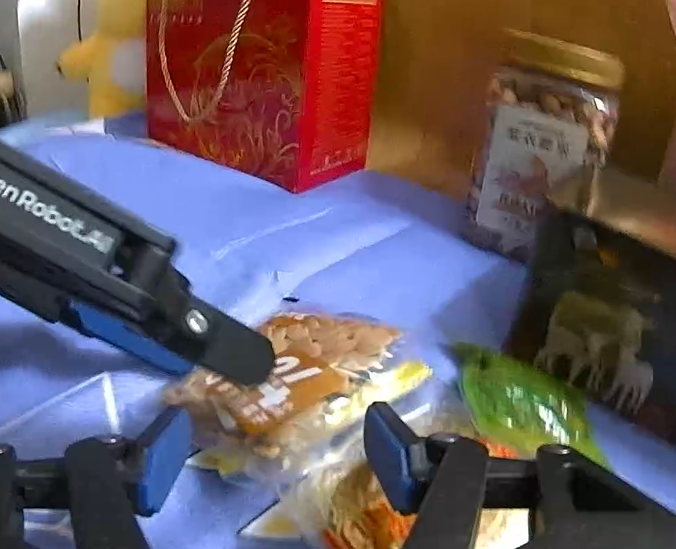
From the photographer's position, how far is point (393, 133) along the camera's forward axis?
0.474 m

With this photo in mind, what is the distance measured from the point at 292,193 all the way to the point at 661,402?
0.957ft

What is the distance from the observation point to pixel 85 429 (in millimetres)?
175

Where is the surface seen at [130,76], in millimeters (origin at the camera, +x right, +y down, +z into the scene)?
(-213, -213, 486)

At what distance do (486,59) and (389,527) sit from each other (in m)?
0.387

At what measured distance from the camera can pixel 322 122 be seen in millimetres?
398

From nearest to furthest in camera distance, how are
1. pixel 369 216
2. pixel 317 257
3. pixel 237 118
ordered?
pixel 317 257, pixel 369 216, pixel 237 118

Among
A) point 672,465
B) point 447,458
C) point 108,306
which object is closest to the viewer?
point 447,458

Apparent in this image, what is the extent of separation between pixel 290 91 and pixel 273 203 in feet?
0.295

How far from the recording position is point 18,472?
73mm

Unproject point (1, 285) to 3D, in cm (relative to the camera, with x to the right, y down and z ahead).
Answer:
(-12.1, 0.3, 15.8)

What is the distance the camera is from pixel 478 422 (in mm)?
177

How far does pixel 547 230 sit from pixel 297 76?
0.230 metres

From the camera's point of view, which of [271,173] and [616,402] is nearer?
[616,402]

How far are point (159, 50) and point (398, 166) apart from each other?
251 mm

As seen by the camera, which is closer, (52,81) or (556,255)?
(556,255)

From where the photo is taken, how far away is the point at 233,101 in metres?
0.410

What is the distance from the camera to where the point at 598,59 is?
0.284 metres

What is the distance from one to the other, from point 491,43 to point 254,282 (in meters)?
0.291

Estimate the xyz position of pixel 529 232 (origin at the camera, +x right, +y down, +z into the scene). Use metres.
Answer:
(0.132, -0.029, 0.337)

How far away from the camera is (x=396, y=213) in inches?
15.06

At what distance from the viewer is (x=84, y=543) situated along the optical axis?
2.22 inches
